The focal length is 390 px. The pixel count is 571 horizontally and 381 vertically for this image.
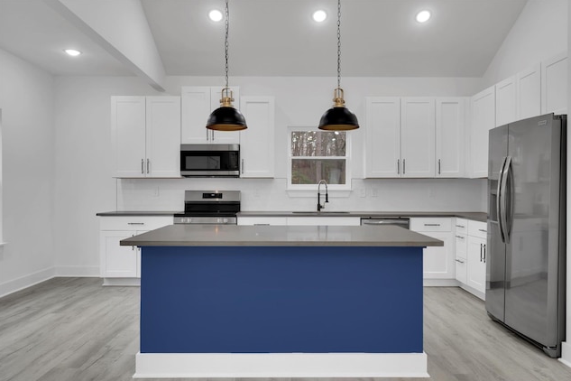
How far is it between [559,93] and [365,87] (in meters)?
2.46

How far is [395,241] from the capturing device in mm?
2362

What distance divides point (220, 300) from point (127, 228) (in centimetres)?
267

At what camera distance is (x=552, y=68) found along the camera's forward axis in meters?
3.42

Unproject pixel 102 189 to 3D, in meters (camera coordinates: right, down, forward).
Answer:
(-2.56, -0.02, 5.42)

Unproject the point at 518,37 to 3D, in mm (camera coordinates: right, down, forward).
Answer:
(2765, -1817, 4623)

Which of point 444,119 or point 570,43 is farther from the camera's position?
point 444,119

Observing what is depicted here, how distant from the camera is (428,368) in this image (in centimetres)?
262

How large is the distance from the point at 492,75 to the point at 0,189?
6.29 metres

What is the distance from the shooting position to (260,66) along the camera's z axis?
5.23m

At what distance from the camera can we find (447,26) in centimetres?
470

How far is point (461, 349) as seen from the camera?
9.58 feet

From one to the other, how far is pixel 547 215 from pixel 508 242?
0.49m

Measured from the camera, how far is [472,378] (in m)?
2.46

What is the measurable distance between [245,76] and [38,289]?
12.4ft

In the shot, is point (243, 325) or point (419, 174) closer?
point (243, 325)

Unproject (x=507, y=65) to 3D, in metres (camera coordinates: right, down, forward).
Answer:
(2.75, -1.55, 4.82)

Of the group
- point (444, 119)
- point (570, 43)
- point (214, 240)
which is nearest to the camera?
point (214, 240)

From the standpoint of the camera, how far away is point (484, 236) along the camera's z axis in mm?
4045

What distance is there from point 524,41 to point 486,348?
3.54 meters

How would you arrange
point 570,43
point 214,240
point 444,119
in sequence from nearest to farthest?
1. point 214,240
2. point 570,43
3. point 444,119

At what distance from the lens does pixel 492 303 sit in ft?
11.5

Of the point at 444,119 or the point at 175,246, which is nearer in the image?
the point at 175,246
